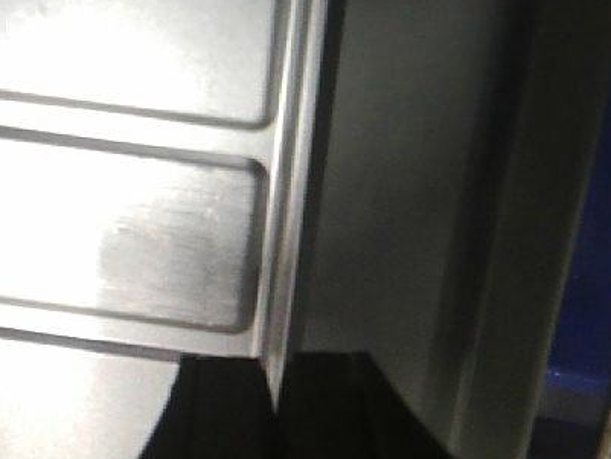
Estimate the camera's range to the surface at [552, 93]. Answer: Roughly 5.8 inches
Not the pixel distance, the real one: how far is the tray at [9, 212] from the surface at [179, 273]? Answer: Roughly 1.5 inches
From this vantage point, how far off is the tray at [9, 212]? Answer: Roughly 6.2 inches
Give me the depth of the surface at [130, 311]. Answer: Roughly 6.4 inches
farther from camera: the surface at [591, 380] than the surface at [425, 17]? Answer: Yes
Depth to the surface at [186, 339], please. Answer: Roughly 6.4 inches
